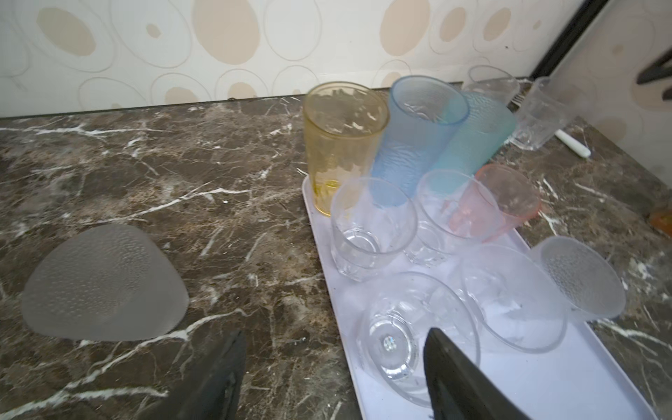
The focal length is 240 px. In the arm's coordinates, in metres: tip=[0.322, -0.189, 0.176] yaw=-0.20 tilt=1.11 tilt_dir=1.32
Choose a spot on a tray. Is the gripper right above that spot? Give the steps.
Tray: at (564, 374)
Spot straight below the gripper: (314, 376)
Offset right in the image ≈ 0.259 m
Offset up in the image ≈ 0.000 m
Image right, in the arm's axes = (cos(yaw), sin(yaw)) = (cos(-0.20), sin(-0.20)) = (0.980, -0.199)
Image up, in the arm's axes = (-sin(yaw), cos(yaw)) = (0.199, 0.980)
Move = offset right × image right + offset up × image up = 0.259 × (0.980, -0.199) + 0.000 × (0.199, 0.980) = (0.254, -0.052) m
Target = tip + move = (0.322, -0.189) + (0.254, -0.052) = (0.576, -0.241) m
Length of the move = √(0.254² + (-0.052)²) = 0.259 m
Lined up (within 0.02 m)? 0.259 ≥ 0.02, so no
